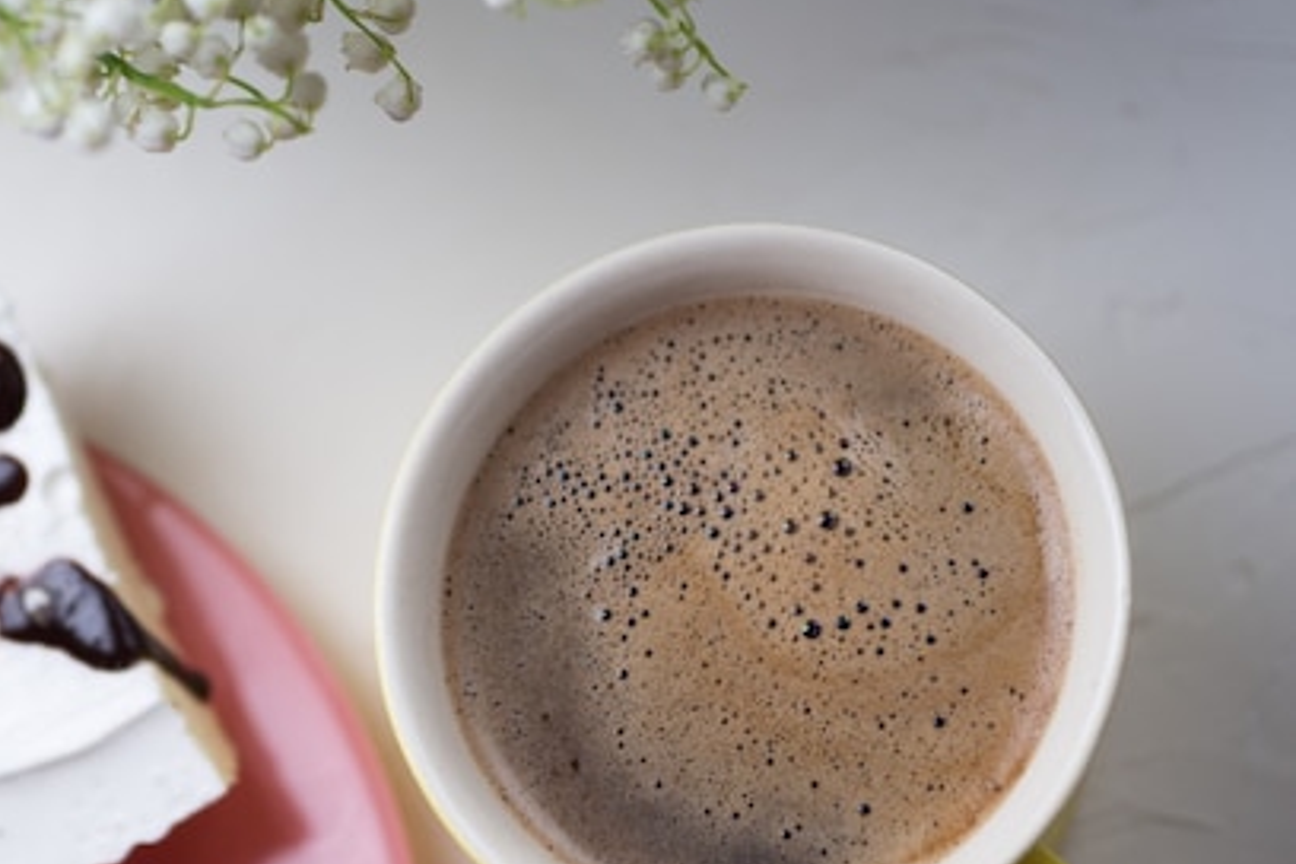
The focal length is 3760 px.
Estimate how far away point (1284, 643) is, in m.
0.493
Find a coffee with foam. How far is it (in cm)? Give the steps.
Location: (760, 608)
Opposite edges: (500, 786), (1021, 424)
Size in the image = sqrt((1021 - 500)^2 + (786 - 424)^2) = 634 px
Real size: about 7.5 cm
Distance from the camera = focal length * real size / size in the image = 3760 * 7.5 / 634 = 44.5 cm
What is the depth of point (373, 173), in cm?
51.9
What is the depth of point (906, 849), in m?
0.435
